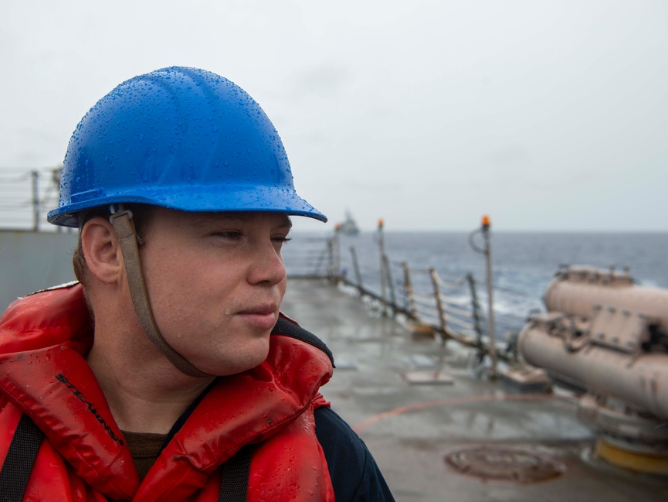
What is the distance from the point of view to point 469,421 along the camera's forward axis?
267 inches

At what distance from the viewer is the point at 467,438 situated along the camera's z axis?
625 centimetres

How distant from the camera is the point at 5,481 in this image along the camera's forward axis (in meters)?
1.29

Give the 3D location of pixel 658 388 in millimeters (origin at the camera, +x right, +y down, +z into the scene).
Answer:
(2909, 1233, 5262)

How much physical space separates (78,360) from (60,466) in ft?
0.97

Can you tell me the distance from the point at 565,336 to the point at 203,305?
6.24 m

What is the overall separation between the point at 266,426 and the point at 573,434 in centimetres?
601

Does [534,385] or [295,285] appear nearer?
[534,385]

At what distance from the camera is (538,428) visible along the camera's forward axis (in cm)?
659

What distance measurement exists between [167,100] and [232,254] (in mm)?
432

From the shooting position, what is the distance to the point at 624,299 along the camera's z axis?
20.0ft

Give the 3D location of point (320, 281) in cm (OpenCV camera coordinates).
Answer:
(-49, 109, 2082)

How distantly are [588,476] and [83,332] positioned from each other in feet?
16.7

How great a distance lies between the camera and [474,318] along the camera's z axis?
34.8 ft

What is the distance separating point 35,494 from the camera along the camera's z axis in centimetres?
128

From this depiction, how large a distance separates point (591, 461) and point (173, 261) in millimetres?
5620

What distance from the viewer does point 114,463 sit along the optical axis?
137 centimetres

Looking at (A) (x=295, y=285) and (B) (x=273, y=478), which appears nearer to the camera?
(B) (x=273, y=478)

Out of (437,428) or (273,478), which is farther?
(437,428)

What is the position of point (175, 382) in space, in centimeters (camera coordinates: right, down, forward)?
(-41, 34, 152)

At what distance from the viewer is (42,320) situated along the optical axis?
5.44 feet

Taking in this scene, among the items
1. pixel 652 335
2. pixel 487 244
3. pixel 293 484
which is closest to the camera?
pixel 293 484

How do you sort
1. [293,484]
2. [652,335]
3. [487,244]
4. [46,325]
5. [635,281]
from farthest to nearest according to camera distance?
1. [487,244]
2. [635,281]
3. [652,335]
4. [46,325]
5. [293,484]
